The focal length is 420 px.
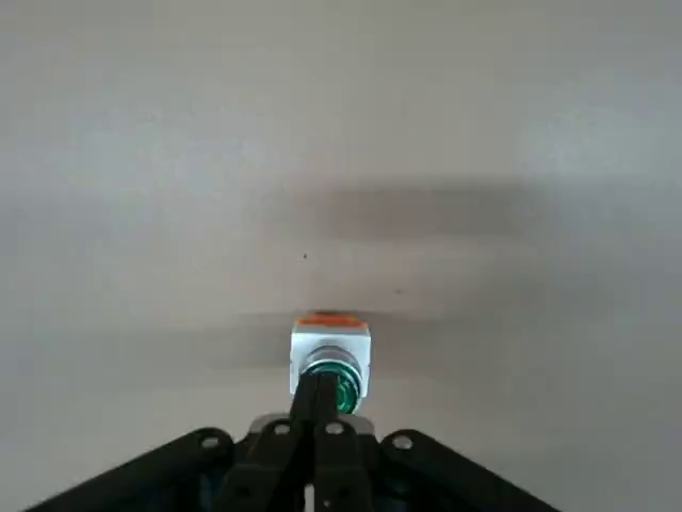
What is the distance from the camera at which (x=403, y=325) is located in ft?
0.763

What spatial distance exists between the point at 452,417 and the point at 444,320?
0.060m

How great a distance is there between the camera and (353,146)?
215 mm

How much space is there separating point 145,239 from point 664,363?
0.304m

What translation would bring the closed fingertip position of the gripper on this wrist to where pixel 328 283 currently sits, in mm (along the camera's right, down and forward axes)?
(1, -39, 71)

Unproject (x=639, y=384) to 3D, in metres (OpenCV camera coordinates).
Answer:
(0.176, 0.073, 0.243)

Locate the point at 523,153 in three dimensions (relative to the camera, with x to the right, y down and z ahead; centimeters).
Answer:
(9.6, -5.8, 21.8)

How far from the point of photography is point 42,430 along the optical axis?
9.36 inches

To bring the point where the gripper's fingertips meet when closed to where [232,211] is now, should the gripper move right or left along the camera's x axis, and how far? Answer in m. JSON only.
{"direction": "left", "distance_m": 0.050}

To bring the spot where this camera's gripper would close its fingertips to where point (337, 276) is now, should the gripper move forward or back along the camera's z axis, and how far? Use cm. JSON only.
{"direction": "forward", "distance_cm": 7.1}

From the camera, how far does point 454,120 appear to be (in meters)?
0.214

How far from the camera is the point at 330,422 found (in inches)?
4.46

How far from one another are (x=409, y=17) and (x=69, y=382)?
0.885 feet

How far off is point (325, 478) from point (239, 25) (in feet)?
0.680

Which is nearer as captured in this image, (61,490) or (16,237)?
(16,237)

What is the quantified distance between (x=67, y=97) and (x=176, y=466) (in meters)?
0.200

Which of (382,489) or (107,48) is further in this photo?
(107,48)

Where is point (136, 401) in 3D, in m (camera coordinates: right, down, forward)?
(-0.118, 0.080, 0.236)

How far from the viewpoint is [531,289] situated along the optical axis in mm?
231

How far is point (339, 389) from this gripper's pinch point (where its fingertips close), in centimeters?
1.6

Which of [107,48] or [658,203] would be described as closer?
[107,48]

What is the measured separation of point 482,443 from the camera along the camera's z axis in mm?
247

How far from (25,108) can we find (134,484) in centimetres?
20.9

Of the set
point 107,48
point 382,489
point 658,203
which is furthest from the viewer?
point 658,203

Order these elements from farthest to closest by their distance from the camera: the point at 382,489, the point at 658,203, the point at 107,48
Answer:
the point at 658,203, the point at 107,48, the point at 382,489

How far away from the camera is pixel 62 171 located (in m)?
0.213

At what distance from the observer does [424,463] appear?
0.309ft
